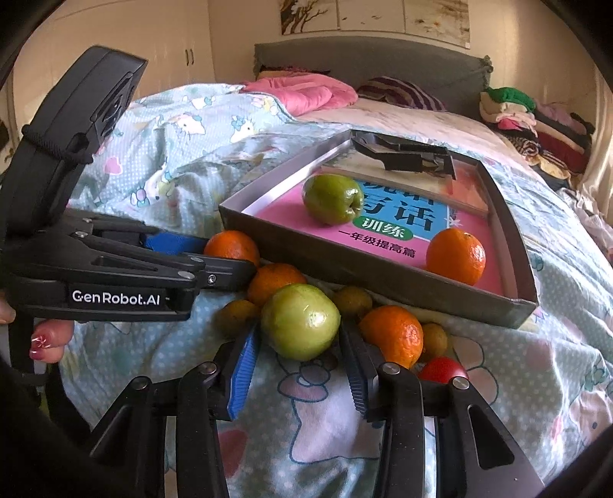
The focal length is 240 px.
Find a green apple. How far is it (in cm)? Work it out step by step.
Pixel: (332, 199)
Edges: (303, 199), (364, 199)
Size in the image = 364 - 303 = 61 px
Real size ≈ 4.8 cm
Distance from the camera = focal length * real size / size in the image = 240 * 4.8 / 61 = 18.9 cm
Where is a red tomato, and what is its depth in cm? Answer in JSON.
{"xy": [441, 370], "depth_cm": 9.4}
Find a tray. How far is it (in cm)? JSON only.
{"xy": [345, 262], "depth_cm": 13.2}
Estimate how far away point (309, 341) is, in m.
0.099
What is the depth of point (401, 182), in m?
0.236
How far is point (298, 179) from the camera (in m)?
0.255
